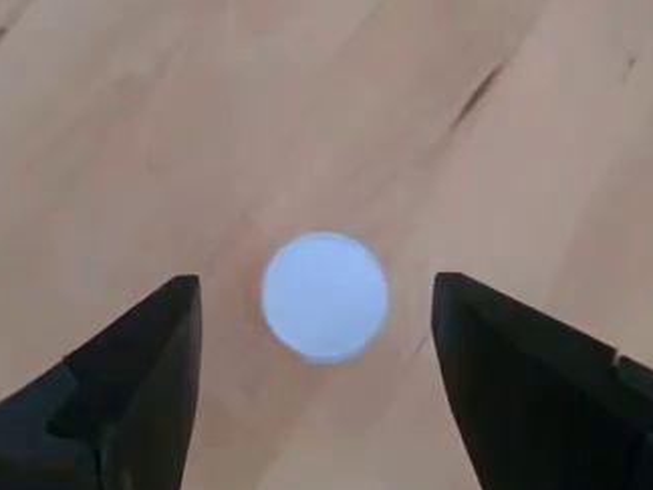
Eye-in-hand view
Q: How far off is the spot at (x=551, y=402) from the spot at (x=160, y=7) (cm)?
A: 17.4cm
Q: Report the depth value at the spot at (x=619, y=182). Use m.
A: 0.213m
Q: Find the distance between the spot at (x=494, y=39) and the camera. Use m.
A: 0.214m
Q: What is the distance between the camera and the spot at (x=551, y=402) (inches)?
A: 3.1in
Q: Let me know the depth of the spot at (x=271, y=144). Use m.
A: 0.201m
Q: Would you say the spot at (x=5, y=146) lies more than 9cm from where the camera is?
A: Yes
